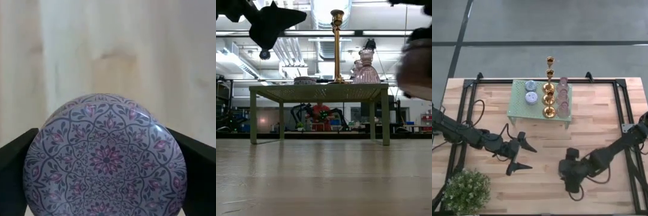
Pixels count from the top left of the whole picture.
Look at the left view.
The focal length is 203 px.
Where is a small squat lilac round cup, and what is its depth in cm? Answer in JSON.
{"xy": [105, 156], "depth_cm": 7.5}
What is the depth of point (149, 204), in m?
0.08
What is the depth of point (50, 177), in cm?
7.6
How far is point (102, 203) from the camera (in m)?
0.08
